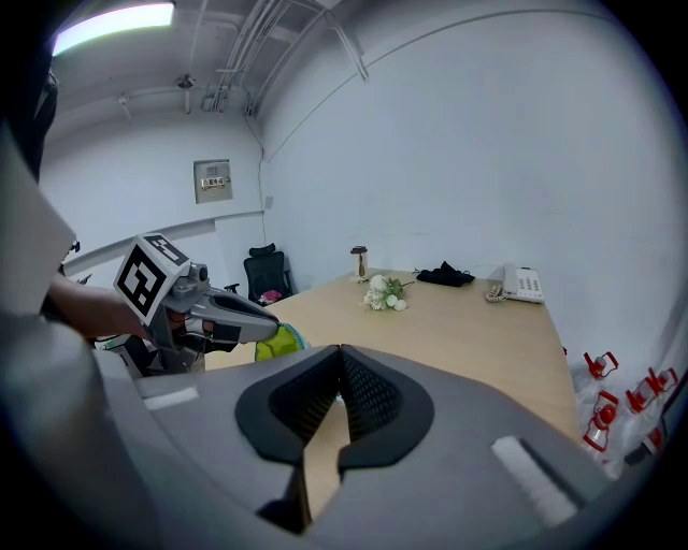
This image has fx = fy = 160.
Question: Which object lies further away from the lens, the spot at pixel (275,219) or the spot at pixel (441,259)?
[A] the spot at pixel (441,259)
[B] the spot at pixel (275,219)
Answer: B

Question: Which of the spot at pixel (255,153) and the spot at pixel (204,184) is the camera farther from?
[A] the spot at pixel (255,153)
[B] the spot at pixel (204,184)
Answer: A

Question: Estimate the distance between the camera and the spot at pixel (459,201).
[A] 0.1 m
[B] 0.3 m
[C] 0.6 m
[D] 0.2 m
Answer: C

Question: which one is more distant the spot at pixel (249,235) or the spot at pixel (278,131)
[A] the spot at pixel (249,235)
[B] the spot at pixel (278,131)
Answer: A

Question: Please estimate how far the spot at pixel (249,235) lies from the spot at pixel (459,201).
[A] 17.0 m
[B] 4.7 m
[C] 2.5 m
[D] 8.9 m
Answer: C

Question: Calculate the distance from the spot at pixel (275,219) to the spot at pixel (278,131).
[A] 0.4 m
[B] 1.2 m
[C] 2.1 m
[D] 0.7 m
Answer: B

